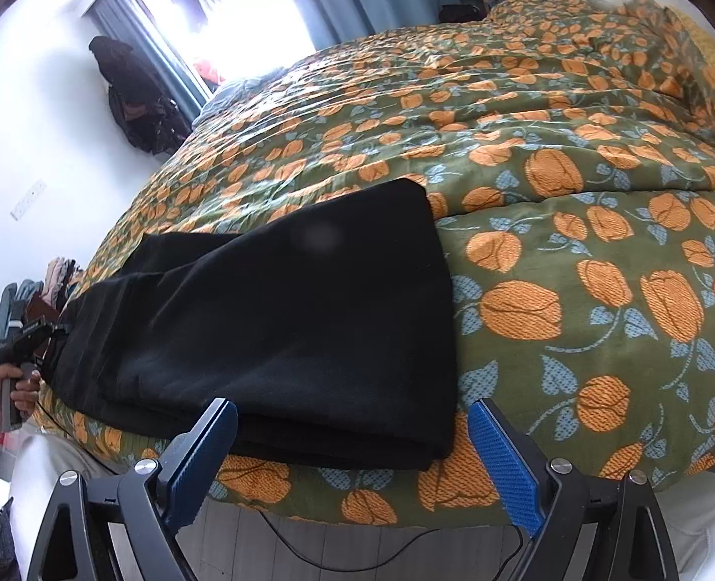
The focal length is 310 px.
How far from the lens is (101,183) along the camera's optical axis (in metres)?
1.662

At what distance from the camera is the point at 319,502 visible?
13.7 cm

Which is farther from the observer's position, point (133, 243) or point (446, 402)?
point (133, 243)

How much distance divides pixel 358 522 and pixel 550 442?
106 mm

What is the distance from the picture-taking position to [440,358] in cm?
13.9

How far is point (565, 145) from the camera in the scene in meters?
0.211

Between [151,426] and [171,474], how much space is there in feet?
0.528

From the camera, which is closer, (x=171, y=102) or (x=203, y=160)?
(x=203, y=160)

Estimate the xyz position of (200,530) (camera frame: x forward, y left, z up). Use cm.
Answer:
(54.3, 41.1, -61.4)

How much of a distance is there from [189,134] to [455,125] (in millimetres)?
2616

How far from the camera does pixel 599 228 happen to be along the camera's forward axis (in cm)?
15.9

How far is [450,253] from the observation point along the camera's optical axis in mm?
190

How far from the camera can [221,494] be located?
15.6cm

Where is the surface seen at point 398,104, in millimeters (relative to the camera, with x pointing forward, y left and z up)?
(401, -62, 280)

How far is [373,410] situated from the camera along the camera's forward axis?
0.128 meters

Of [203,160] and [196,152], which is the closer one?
[203,160]

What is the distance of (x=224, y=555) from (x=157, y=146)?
280.7cm

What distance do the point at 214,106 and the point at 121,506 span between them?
162.7 cm

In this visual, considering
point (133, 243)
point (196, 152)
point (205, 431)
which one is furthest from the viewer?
point (196, 152)

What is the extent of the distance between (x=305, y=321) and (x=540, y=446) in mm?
144

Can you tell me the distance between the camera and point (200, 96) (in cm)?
215.1

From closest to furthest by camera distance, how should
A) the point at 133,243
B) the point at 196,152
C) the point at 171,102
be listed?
1. the point at 133,243
2. the point at 196,152
3. the point at 171,102

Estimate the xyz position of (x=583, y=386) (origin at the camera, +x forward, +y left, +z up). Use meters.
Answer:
(0.112, -0.107, -0.042)
